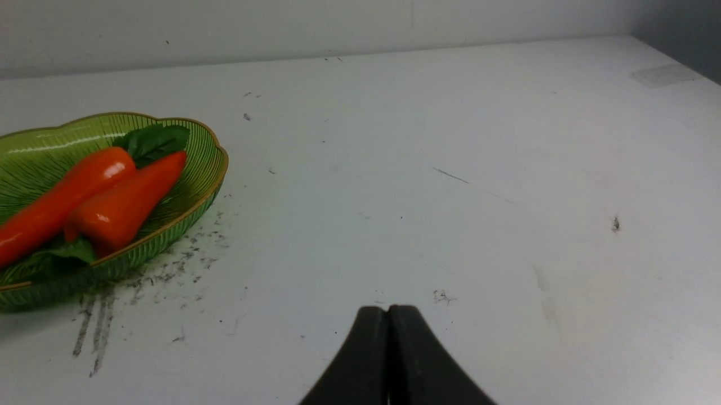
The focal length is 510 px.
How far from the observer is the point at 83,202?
0.397 m

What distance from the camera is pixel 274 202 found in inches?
16.93

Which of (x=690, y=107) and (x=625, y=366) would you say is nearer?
(x=625, y=366)

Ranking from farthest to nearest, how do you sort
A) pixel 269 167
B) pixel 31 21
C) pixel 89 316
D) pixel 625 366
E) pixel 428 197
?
pixel 31 21 > pixel 269 167 > pixel 428 197 > pixel 89 316 > pixel 625 366

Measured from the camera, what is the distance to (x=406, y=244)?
1.233ft

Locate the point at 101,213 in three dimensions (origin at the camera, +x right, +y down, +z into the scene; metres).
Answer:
(-0.185, 0.001, 0.353)

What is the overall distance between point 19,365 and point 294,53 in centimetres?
55.2

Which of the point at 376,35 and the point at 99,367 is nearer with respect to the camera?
the point at 99,367

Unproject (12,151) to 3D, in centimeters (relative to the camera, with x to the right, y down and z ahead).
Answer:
(-31.6, -5.4, 45.0)

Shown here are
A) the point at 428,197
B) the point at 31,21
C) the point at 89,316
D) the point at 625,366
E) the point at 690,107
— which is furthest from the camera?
the point at 31,21

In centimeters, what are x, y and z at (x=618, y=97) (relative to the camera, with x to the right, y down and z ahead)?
(27.9, -13.0, 57.9)

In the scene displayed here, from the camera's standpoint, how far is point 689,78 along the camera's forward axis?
0.615 metres

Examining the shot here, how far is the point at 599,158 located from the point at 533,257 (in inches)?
6.47

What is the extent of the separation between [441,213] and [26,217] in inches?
12.18

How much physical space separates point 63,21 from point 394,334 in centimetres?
76.8

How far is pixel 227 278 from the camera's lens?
35.4cm

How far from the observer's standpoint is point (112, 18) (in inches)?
27.05

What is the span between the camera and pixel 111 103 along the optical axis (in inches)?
24.41

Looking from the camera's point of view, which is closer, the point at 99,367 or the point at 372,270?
the point at 99,367

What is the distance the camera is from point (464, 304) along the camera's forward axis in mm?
326

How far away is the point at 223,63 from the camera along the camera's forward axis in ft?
2.381

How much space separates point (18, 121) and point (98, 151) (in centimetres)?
24.4

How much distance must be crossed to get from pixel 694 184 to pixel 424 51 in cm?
42.3
